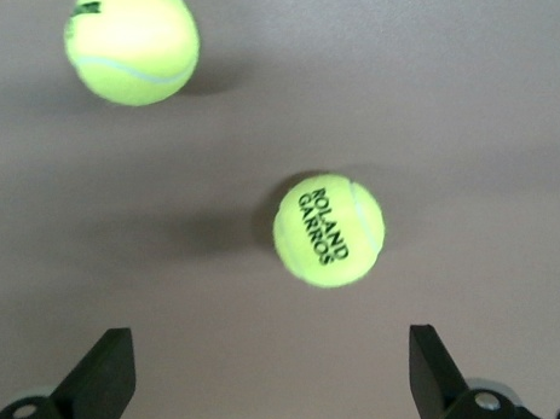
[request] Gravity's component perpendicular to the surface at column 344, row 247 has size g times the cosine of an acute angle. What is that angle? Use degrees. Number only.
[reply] 12
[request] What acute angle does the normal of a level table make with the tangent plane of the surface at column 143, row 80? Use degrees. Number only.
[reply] 57
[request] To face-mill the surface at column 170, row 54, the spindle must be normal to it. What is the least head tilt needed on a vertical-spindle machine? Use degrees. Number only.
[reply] 40
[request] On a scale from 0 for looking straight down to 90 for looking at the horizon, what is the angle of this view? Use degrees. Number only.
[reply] 21
